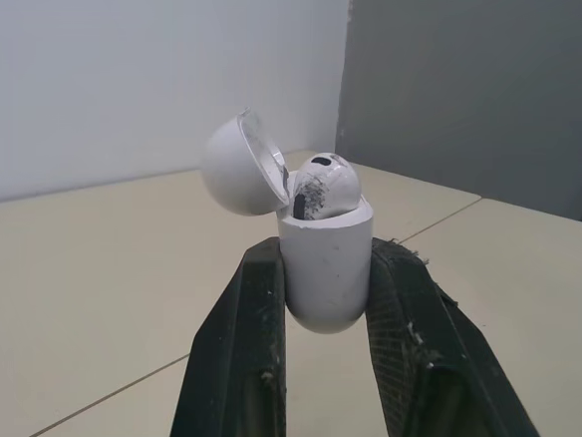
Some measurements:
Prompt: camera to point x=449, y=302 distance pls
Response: 2.7 inches.

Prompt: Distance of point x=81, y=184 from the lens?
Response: 22.5 inches.

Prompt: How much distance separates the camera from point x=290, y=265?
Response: 3.2 inches.

